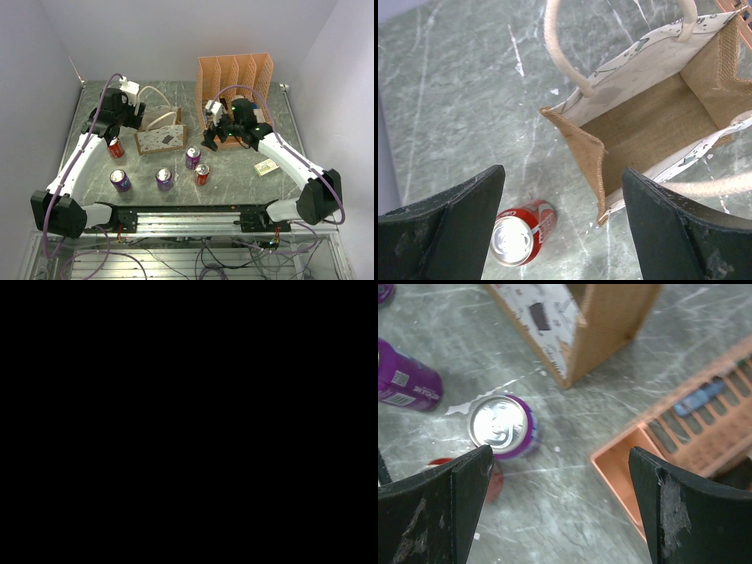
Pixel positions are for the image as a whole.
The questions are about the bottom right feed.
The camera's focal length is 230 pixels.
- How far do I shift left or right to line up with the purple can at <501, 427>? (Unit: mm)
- It comes to 60mm to the left.
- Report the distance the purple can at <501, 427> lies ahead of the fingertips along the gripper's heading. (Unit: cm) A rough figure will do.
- Close to 5cm.
